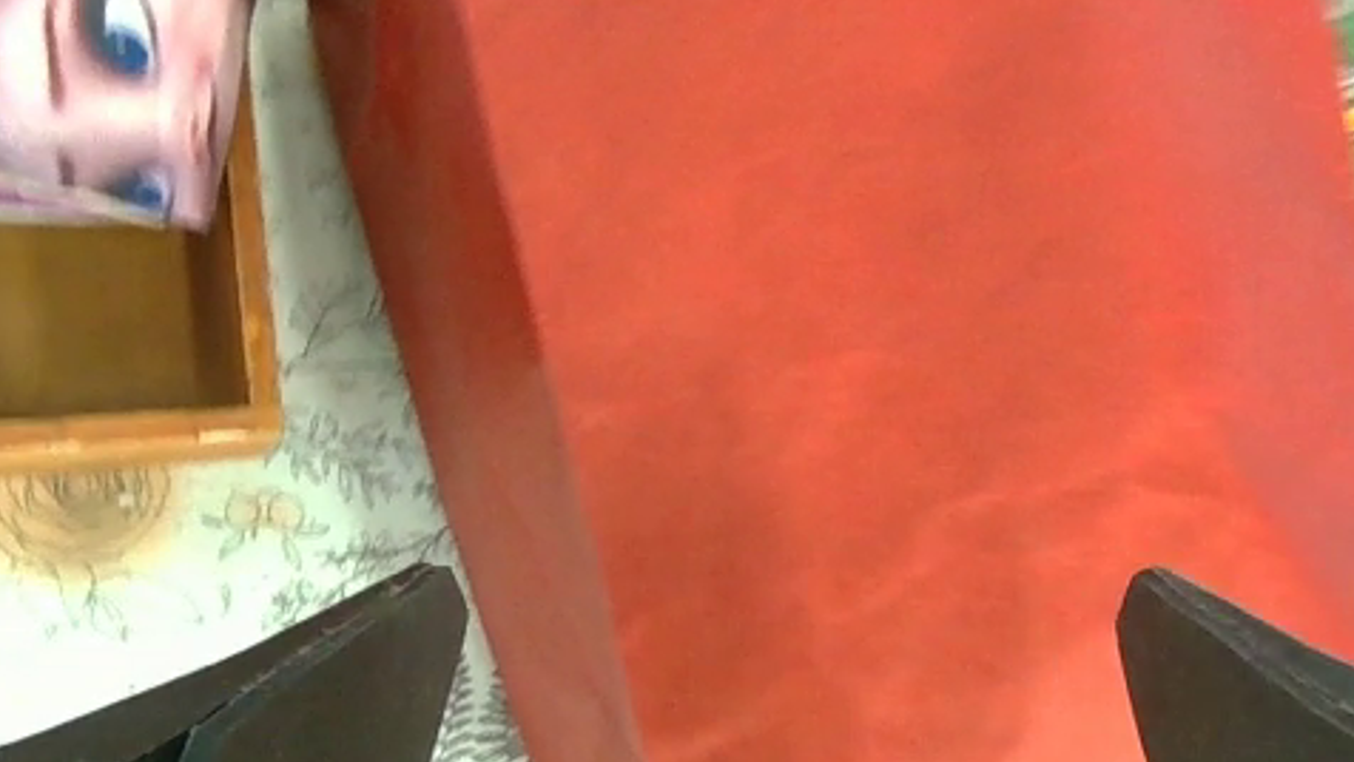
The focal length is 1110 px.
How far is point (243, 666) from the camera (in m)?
0.105
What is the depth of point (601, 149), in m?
0.211
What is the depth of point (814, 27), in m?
0.235
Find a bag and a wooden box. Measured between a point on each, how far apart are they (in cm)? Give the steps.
Bag: pixel (854, 183), depth ≈ 23.0 cm
Wooden box: pixel (58, 351), depth ≈ 27.0 cm
Offset in the image plane ≈ 19.8 cm
Depth offset = 27.0 - 23.0 = 4.0 cm
Straight-line distance = sqrt(offset in the image plane^2 + depth offset^2) = sqrt(19.8^2 + 4.0^2) = 20.2 cm
